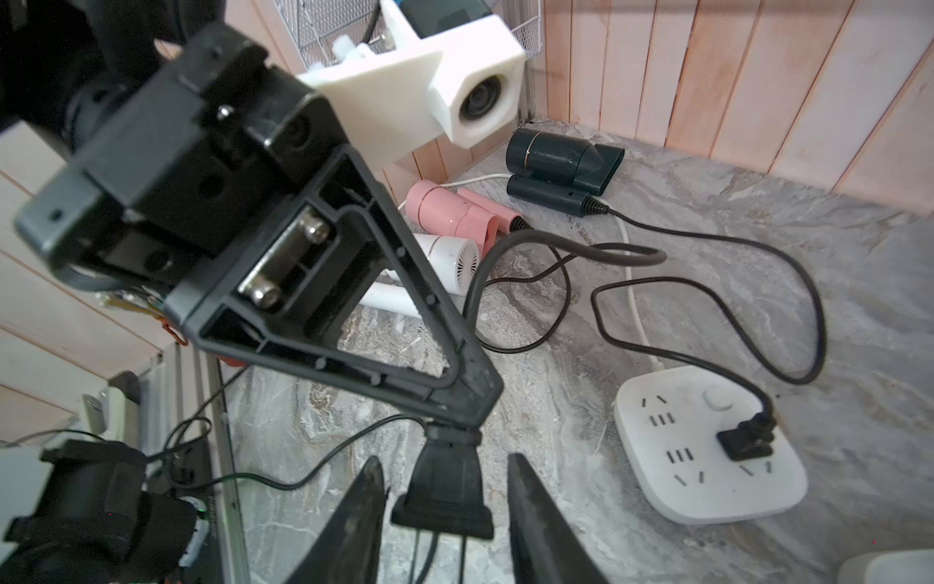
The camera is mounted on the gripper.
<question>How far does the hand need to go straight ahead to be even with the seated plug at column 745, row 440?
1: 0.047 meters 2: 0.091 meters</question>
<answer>2</answer>
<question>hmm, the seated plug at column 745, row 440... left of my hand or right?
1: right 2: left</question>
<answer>1</answer>
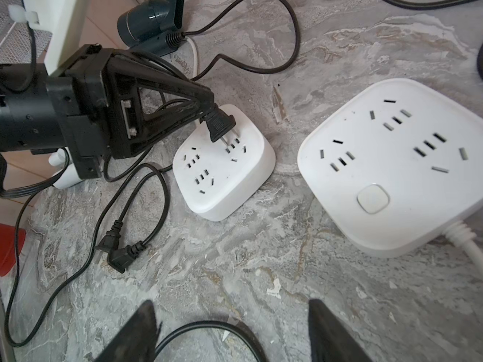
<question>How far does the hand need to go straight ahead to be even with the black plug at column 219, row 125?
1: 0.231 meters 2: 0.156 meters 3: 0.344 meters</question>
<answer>2</answer>
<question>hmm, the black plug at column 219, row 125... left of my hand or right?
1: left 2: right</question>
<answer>1</answer>
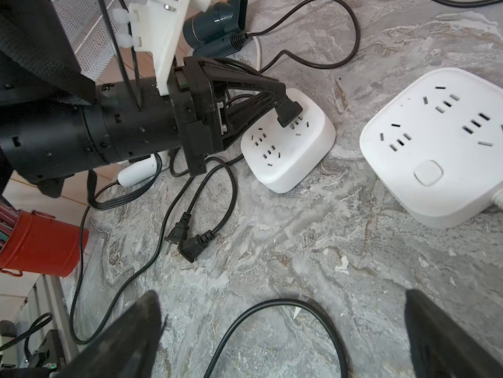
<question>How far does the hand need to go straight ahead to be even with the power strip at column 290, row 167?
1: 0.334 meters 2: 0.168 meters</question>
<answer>2</answer>
